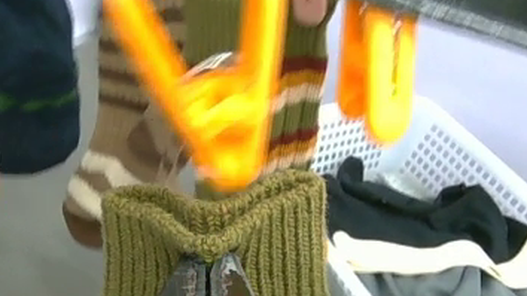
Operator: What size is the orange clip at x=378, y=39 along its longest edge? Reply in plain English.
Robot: The real-world length of the orange clip at x=378, y=39 comes to approximately 3.5cm.
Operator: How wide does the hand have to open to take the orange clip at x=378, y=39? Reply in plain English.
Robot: To fit around the orange clip at x=378, y=39, the fingers should spread 2.0cm.
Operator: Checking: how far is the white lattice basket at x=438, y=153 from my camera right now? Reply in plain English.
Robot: The white lattice basket at x=438, y=153 is at a depth of 68.0cm.
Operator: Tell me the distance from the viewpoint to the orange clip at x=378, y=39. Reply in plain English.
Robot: The distance from the camera to the orange clip at x=378, y=39 is 15.7cm.
